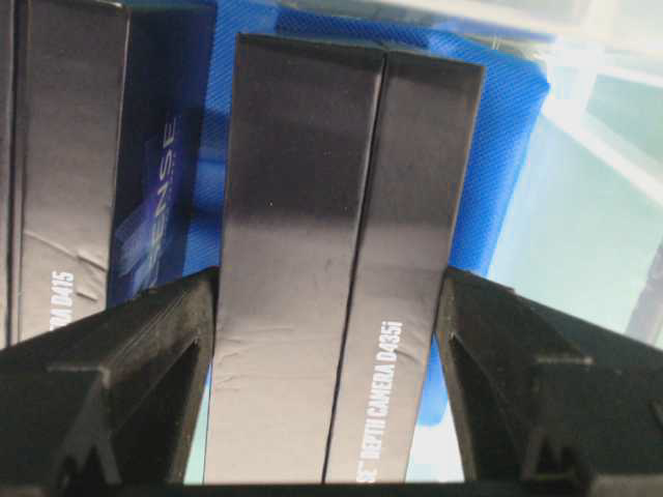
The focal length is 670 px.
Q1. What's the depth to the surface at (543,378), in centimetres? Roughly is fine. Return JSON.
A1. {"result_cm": 9}

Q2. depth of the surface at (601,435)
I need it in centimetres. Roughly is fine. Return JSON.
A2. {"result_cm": 8}

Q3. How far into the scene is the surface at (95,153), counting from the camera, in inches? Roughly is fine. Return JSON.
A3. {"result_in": 6}

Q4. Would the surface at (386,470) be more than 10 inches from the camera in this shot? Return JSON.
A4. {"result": false}

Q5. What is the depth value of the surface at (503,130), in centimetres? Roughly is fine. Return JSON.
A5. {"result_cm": 22}

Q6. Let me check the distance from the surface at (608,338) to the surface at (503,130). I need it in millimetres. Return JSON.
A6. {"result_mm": 126}

